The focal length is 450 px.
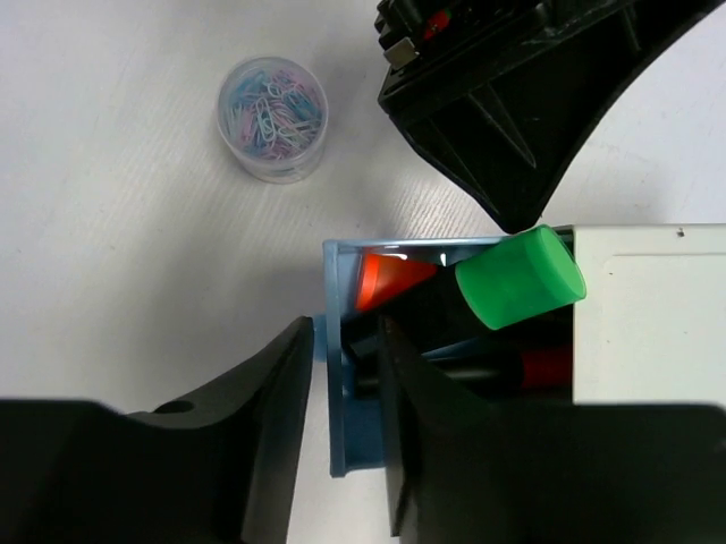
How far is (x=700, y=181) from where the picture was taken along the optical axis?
1.047ft

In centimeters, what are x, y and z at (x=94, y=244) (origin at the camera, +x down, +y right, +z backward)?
(-2.1, -16.7, -27.3)

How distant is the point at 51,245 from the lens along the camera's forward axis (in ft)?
0.887

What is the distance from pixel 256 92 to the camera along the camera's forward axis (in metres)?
0.240

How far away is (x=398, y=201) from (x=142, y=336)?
0.607 ft

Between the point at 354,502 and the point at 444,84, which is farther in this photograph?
the point at 354,502

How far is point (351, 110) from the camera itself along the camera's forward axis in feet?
0.950

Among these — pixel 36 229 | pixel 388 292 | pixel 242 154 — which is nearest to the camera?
pixel 388 292

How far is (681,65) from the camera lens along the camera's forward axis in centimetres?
31.5

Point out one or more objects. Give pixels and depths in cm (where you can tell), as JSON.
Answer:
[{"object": "drawer", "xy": [334, 374]}, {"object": "pot", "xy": [272, 117], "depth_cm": 24.1}]

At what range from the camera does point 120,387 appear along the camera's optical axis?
0.277 m

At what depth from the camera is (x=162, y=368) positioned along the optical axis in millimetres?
280

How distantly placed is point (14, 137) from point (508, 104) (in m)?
0.289

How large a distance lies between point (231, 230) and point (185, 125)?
72 millimetres

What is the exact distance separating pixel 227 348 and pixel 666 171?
330 millimetres

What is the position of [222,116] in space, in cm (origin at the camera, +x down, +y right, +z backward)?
(-8.7, -7.5, -23.5)

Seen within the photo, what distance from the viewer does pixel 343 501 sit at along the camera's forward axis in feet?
0.968

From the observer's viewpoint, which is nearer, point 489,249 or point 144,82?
point 489,249
